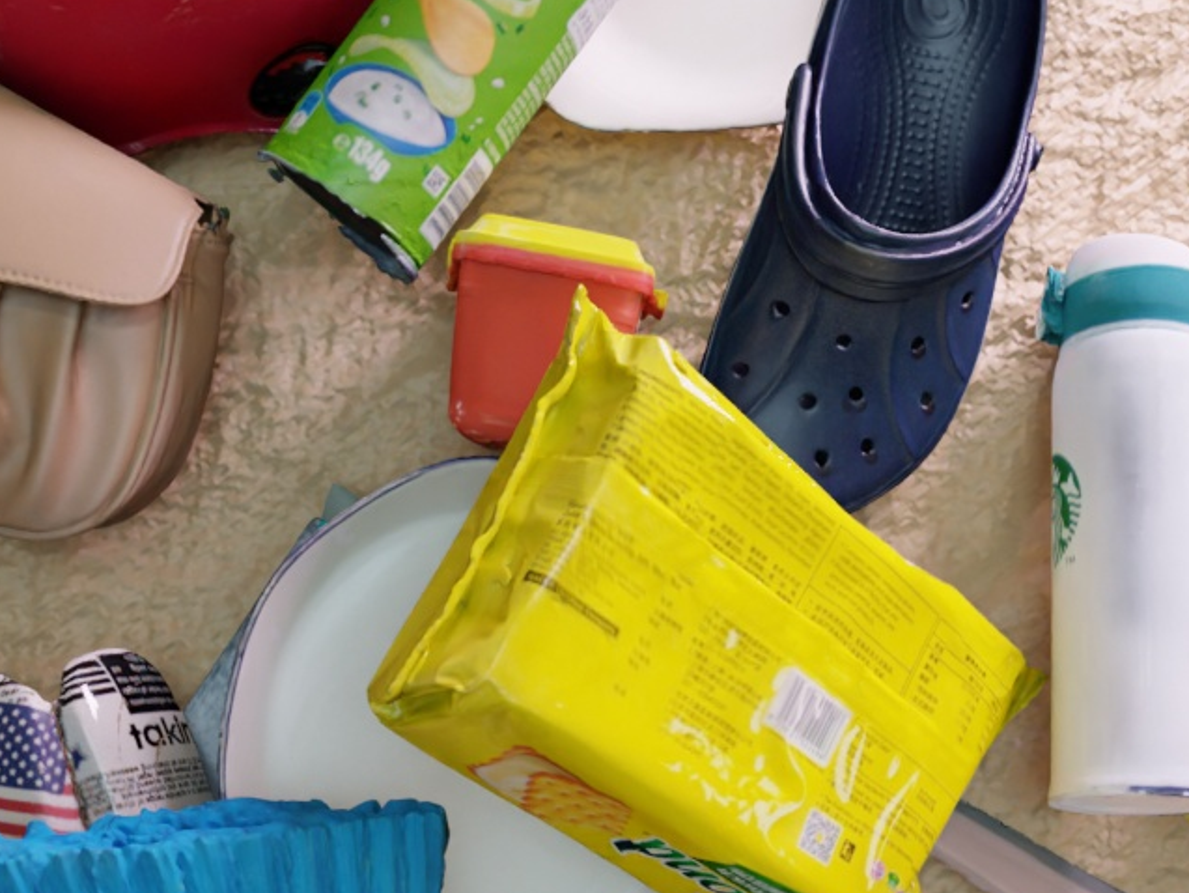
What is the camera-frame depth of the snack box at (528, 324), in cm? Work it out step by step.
Edges: (502, 214), (502, 448)
Physical size across the view: about 8.8 cm
Size in the image = 448 - 214 = 234 px
Focal length: about 1710 px
Distance from the camera = focal length * physical size / size in the image = 1710 * 8.8 / 234 = 64.3 cm
